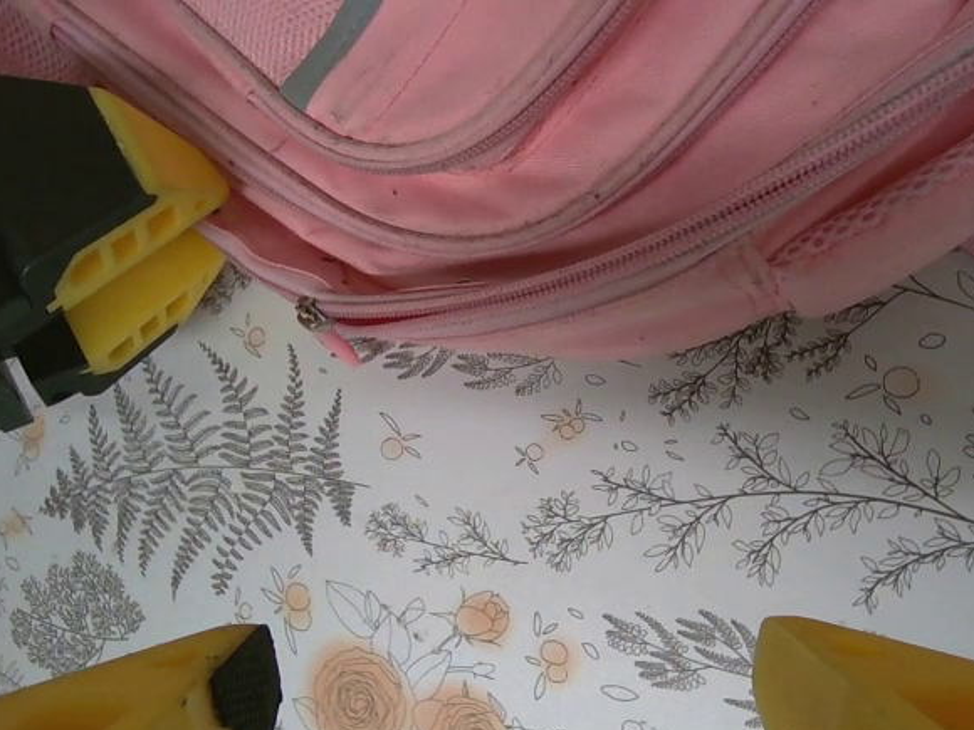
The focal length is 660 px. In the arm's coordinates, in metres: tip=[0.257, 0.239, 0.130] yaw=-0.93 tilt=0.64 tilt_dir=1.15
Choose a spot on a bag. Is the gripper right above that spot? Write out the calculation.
Bag: at (635, 153)
Spot straight below the gripper: (638, 554)
Offset right in the picture ~ 0.011 m
Offset up in the picture ~ 0.100 m
Picture right, in the arm's axes = (cos(yaw), sin(yaw)) = (cos(-0.93), sin(-0.93)) = (0.598, -0.802)
Picture up, in the arm's axes = (-sin(yaw), cos(yaw)) = (0.802, 0.598)
Move = offset right * picture right + offset up * picture up = 0.011 * (0.598, -0.802) + 0.100 * (0.802, 0.598) = (0.087, 0.051) m
New position = tip + move = (0.257, 0.239) + (0.087, 0.051) = (0.344, 0.290) m
Distance to move = sqrt(0.087**2 + 0.051**2) = 0.101 m
Lined up (within 0.02 m)? 0.101 >= 0.02, so no
